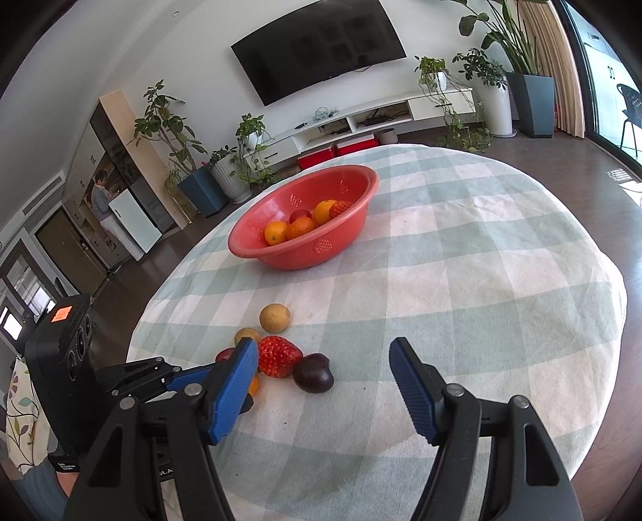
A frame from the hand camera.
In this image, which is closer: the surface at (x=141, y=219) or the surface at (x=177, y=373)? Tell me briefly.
Should be the surface at (x=177, y=373).
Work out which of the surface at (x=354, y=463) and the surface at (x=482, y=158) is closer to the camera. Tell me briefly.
The surface at (x=354, y=463) is the nearer one.
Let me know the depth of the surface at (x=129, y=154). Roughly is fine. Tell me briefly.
The camera is 215 cm from the surface at (x=129, y=154).
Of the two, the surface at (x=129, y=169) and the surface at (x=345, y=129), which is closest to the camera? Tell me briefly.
Looks like the surface at (x=345, y=129).
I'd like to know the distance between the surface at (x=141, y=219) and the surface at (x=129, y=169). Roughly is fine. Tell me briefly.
I get 75 cm.
